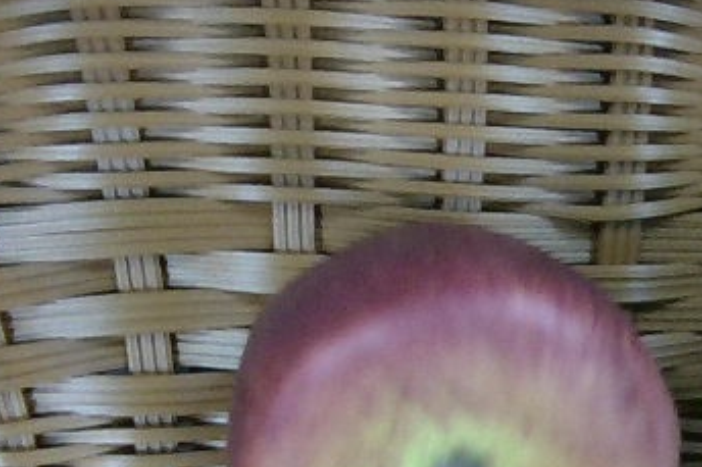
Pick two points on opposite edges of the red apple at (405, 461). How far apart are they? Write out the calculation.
True span ~ 6.5 cm
Opposite edges: (231, 461), (676, 461)
Span in the image = 676 - 231 = 445 px
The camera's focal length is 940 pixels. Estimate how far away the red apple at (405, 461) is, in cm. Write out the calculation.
Distance = focal length * true span / span in the image = 940 * 6.5 / 445 = 13.7 cm
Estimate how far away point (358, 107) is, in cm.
18.5
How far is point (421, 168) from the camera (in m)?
0.192
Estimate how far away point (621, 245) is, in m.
0.198
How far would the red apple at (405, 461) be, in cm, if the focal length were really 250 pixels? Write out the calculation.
Distance = focal length * true span / span in the image = 250 * 6.5 / 445 = 3.7 cm
